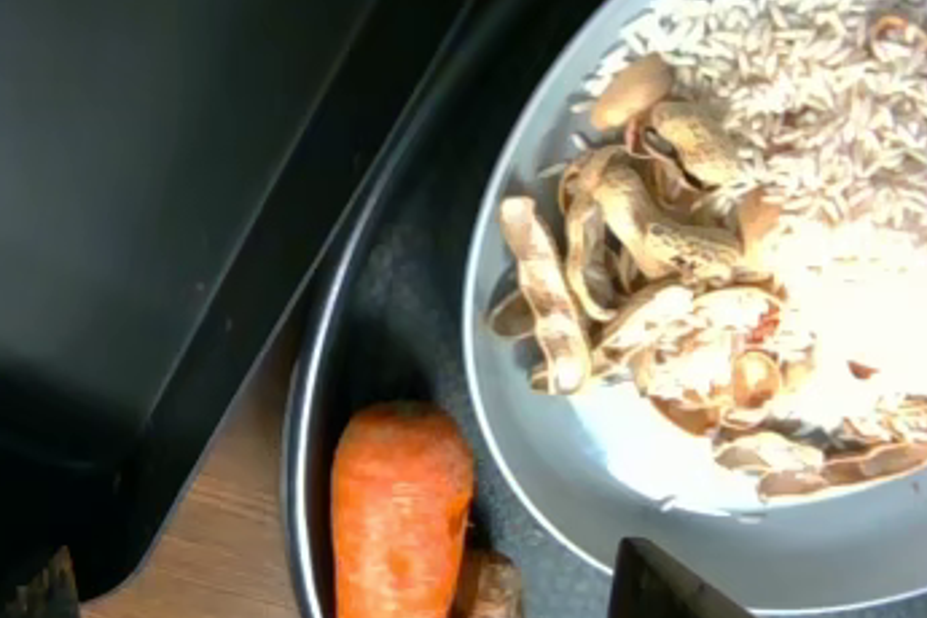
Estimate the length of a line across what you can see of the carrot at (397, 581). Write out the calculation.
Actual span: about 2.8 cm
Opposite edges: (337, 581), (455, 581)
Span in the image = 455 - 337 = 118 px
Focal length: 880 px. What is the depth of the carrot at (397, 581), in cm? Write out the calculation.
Depth = focal length * actual span / span in the image = 880 * 2.8 / 118 = 20.9 cm
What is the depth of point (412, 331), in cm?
21.3
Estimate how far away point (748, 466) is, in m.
0.223
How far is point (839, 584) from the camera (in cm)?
23.0
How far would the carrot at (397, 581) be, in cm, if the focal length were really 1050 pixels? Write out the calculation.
Depth = focal length * actual span / span in the image = 1050 * 2.8 / 118 = 24.9 cm
